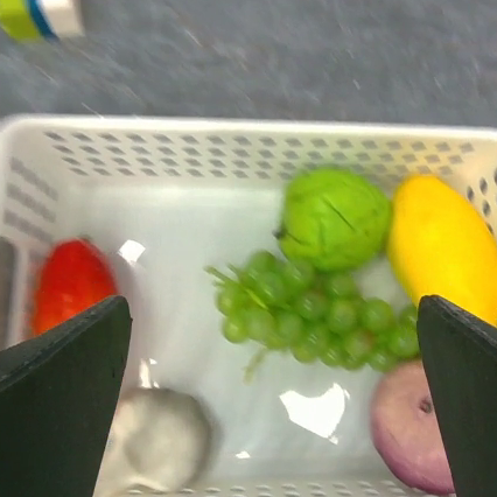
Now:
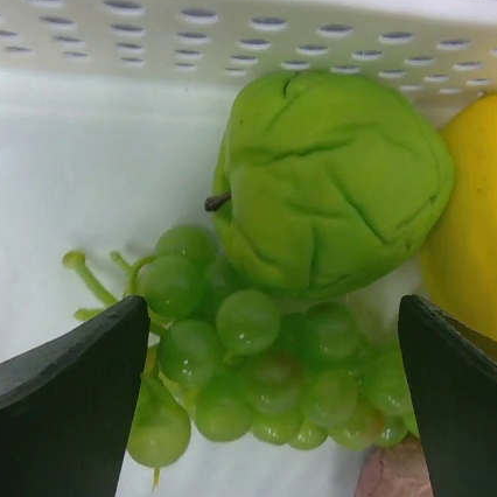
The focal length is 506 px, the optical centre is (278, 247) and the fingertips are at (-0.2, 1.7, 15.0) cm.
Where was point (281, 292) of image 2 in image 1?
[310, 259]
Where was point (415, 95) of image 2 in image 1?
[376, 180]
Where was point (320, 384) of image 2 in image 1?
[335, 306]
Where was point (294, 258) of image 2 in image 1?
[313, 239]
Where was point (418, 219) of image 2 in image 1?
[368, 221]
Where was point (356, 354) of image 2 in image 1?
[353, 294]
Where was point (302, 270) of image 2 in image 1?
[317, 244]
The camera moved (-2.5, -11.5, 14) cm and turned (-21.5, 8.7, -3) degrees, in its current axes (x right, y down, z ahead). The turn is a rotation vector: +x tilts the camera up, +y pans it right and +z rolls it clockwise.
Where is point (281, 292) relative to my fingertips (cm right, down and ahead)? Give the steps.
In image 1: (310, 259)
Lens distortion: small
With the camera's turn undone = (310, 259) rotated by (21.5, -8.7, 3) degrees = (236, 61)
Parallax in y = 61 − 292 = -231 px
Pixels from centre = 61 − 247 = -186 px
Depth = (focal length × move down − pixels from centre × move ahead) / parallax = (506 × (-11.5) − (-186) × 14) / (-231) = (-5819 − (-2604)) / (-231) = -3215 / (-231) = 13.9 cm
Right of the camera = (x − centre x) × depth / focal length = (281 − 278) × 13.9 / 506 = 0.1 cm
Down from the camera = (y − centre y) × depth / focal length = (292 − 247) × 13.9 / 506 = 1.2 cm
Offset = (right, down, depth) − fingertips = (0.1, 1.2, 13.9) − (-0.2, 1.7, 15.0) = (0.3, -0.5, -1.1) cm
Between the fingers? maybe
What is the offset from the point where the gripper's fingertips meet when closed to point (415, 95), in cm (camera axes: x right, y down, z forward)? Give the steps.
In image 1: (376, 180)
Lens distortion: small
With the camera's turn undone = (376, 180) rotated by (21.5, -8.7, 3) degrees = (314, -26)
Parallax in y = -26 − 95 = -121 px
Pixels from centre = -26 − 247 = -273 px
Depth = (focal length × move down − pixels from centre × move ahead) / parallax = (506 × (-11.5) − (-273) × 14) / (-121) = (-5819 − (-3822)) / (-121) = -1997 / (-121) = 16.5 cm
Right of the camera = (x − centre x) × depth / focal length = (415 − 278) × 16.5 / 506 = 4.5 cm
Down from the camera = (y − centre y) × depth / focal length = (95 − 247) × 16.5 / 506 = -5.0 cm
Offset = (right, down, depth) − fingertips = (4.5, -5.0, 16.5) − (-0.2, 1.7, 15.0) = (4.7, -6.7, 1.5) cm
Between the fingers? no
